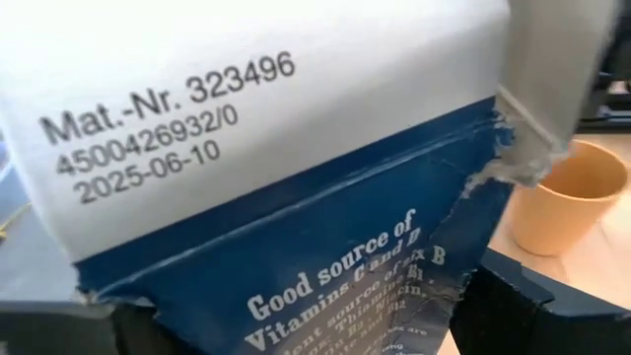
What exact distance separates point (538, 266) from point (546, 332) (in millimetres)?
333

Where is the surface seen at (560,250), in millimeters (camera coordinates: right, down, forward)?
(247, 72, 323)

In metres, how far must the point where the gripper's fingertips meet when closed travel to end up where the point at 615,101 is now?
0.52

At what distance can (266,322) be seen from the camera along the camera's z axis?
62mm

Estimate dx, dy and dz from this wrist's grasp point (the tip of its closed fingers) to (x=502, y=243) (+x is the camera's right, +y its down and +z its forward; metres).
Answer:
(0.193, 0.050, 0.240)

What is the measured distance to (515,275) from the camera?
69 millimetres

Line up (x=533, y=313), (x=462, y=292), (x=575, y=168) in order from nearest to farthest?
(x=533, y=313) → (x=462, y=292) → (x=575, y=168)

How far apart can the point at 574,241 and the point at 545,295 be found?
12.86 inches

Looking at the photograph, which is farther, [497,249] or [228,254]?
[497,249]

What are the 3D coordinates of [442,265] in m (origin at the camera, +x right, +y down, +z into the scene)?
(0.029, 0.020, 0.074)

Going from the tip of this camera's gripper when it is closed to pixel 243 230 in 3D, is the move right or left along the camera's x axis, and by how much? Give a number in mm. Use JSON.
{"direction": "left", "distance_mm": 22}

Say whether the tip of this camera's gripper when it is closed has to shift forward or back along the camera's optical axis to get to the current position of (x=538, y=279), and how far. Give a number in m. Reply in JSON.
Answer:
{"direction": "back", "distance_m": 0.042}

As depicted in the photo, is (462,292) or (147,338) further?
(462,292)

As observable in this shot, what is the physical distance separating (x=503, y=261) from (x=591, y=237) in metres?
0.36

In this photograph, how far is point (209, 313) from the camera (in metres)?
0.06

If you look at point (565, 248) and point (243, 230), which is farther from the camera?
point (565, 248)

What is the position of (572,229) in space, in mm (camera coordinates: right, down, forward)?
(233, 44, 290)

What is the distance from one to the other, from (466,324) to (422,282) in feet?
0.06

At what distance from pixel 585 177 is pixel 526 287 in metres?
0.32

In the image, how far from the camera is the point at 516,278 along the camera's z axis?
0.220ft

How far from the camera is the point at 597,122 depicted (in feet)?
1.41

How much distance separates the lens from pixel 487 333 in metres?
0.07

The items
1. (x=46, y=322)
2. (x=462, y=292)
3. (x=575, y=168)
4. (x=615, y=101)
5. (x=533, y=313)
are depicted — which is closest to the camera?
(x=46, y=322)

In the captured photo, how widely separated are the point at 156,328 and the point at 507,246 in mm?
383

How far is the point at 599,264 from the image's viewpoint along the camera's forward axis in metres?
0.31

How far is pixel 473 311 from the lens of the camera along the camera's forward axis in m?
0.08

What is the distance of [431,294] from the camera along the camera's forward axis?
0.08 meters
